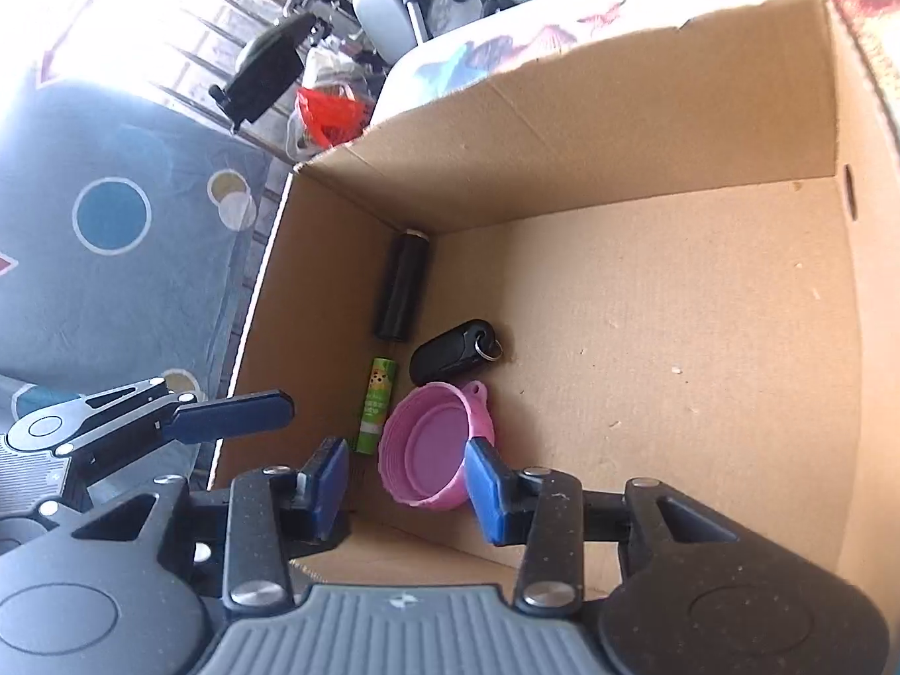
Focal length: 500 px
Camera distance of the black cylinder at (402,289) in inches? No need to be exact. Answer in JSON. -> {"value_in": 14}
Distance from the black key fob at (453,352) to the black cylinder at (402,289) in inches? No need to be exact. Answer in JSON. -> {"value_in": 3}
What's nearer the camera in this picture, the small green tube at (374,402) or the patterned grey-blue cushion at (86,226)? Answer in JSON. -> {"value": "small green tube"}
